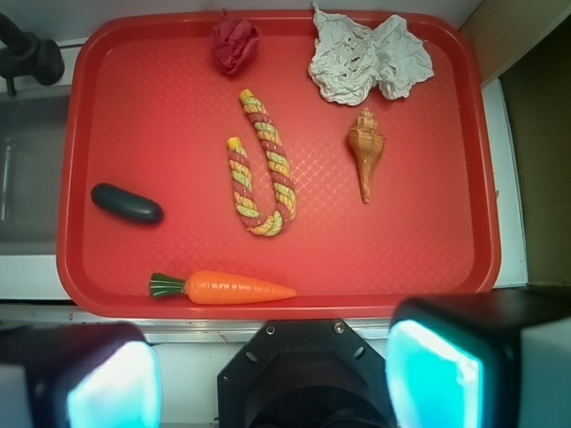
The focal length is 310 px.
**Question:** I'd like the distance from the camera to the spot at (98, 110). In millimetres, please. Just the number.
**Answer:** 300

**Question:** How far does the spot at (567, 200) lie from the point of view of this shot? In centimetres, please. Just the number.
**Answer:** 26.0

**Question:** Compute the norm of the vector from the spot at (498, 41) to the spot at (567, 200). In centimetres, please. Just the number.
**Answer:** 16.3

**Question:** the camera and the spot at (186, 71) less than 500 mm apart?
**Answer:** yep

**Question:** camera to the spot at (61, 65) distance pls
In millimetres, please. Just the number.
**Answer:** 304

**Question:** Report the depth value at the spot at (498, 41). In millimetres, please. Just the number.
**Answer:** 283

